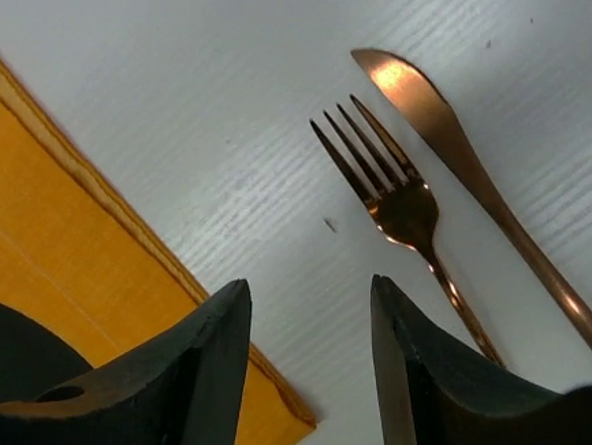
Can you measure the spot at pixel (241, 129) to the spot at pixel (264, 407)? Answer in cm. ~11.6 centimetres
Can you measure the spot at pixel (142, 7) to the spot at pixel (568, 160)? Answer in cm. ~16.4 centimetres
Can you measure the spot at pixel (313, 419) to the spot at pixel (103, 377)? Answer in cm. ~15.8 centimetres
Tell me the distance from the viewpoint to the spot at pixel (529, 214). Answer in cm. ~18.3 centimetres
How much extra depth does the spot at pixel (264, 407) have over the spot at pixel (568, 160)? Answer in cm. ~5.3 centimetres
